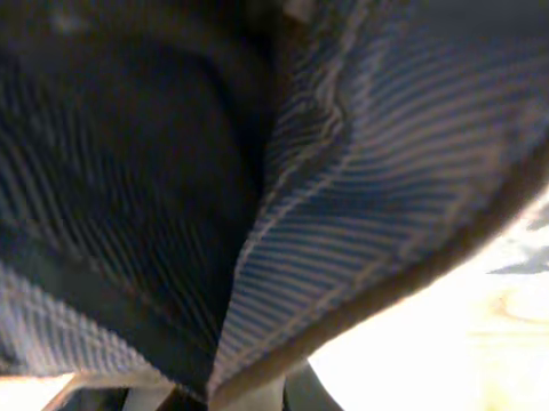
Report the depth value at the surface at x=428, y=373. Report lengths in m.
0.392 metres
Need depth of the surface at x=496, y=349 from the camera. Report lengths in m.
0.391 metres
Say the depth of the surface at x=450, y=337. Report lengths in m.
0.379 metres
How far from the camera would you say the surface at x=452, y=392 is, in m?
0.404 metres
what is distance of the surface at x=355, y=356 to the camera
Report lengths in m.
0.373 metres
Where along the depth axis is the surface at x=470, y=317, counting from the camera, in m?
0.373 metres
